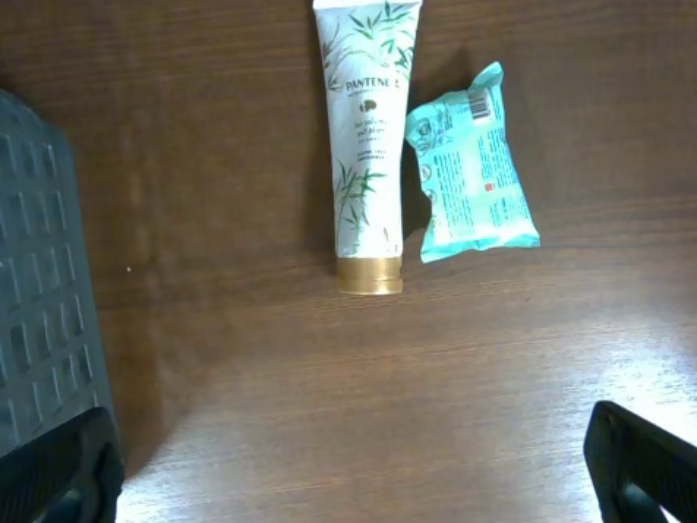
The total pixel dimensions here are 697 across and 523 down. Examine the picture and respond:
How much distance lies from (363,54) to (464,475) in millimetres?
349

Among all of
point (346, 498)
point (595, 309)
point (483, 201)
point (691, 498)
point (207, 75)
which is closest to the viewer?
point (691, 498)

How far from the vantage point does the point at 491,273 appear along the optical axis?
1.247 feet

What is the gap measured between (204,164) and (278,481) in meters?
0.272

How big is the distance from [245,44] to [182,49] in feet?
0.156

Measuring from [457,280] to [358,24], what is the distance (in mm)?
205

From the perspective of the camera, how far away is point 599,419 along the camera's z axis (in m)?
0.090

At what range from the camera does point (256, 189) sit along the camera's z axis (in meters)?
0.372

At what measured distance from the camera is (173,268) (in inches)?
15.03

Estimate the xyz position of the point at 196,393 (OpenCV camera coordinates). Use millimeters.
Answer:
(-126, 110, 397)

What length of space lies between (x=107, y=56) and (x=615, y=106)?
388mm

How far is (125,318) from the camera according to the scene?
0.388m

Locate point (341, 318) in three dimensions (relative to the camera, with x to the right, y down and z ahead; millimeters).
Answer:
(-5, 46, 387)

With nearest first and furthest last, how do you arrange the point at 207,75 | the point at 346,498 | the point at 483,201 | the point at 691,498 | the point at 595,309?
the point at 691,498 < the point at 483,201 < the point at 207,75 < the point at 595,309 < the point at 346,498

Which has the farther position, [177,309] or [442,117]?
[177,309]

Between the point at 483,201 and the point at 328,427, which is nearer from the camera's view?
the point at 483,201

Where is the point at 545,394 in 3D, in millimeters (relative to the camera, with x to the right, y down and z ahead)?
(166, 112, 395)

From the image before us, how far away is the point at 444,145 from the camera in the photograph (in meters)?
0.334

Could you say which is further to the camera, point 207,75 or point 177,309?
point 177,309

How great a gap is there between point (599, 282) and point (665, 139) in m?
0.121

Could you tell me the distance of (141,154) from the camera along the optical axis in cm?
36.8

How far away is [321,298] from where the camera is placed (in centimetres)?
38.4

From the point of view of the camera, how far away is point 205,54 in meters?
0.357
